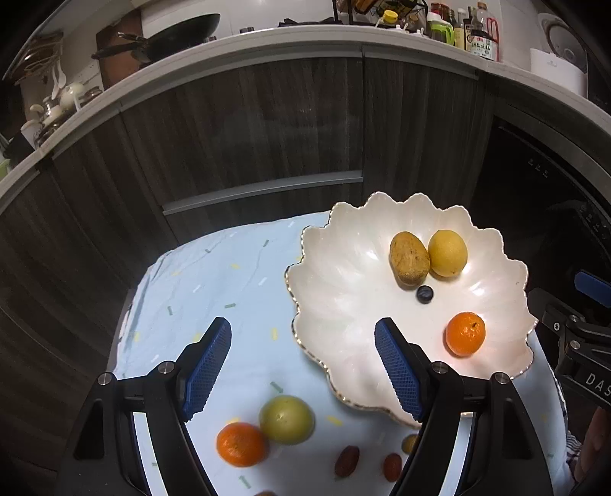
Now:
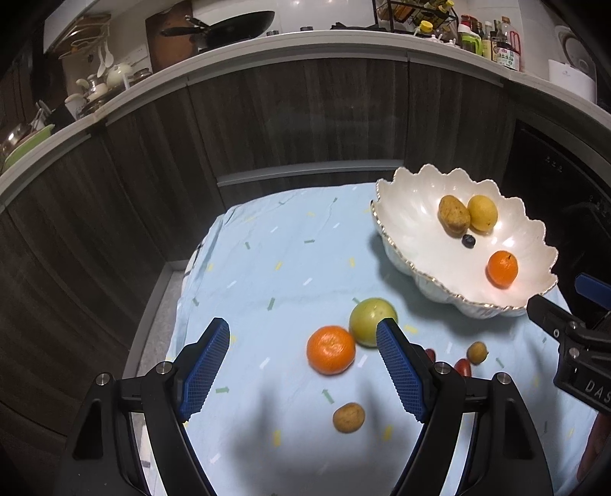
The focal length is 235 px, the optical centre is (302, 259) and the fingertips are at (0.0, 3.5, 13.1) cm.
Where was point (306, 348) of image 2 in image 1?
[216, 444]
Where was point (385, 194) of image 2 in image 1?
[315, 245]
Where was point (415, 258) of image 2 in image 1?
[347, 330]
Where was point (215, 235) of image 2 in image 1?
[142, 295]
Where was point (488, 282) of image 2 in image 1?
[445, 352]
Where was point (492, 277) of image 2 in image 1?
[450, 347]
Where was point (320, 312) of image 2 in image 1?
[236, 398]
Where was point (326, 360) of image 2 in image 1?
[233, 458]
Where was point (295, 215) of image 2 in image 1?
[220, 268]
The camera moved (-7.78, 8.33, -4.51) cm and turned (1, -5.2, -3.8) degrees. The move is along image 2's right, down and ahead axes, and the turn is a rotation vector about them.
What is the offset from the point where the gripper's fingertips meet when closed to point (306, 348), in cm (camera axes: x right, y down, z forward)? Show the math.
Same point in image 1: (216, 444)
Lens distortion: too large to triangulate
Depth by eye ≈ 20.0 cm
Right of the camera ≈ 0.4 cm
Down from the camera ≈ 7.9 cm
Offset = (right, down, depth) - fingertips = (0.4, 7.9, 20.0) - (0.0, 3.5, 13.1) = (0.4, 4.4, 6.9) cm
Between the fingers? no
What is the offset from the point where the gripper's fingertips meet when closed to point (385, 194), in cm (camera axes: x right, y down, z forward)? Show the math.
Same point in image 1: (315, 245)
Lens distortion: too large to triangulate
Depth by eye ≈ 30.6 cm
Right of the camera ≈ 11.7 cm
Down from the camera ≈ -9.3 cm
Offset = (right, down, depth) - fingertips = (11.7, -9.3, 30.6) - (0.0, 3.5, 13.1) = (11.7, -12.8, 17.5) cm
Between the fingers? no
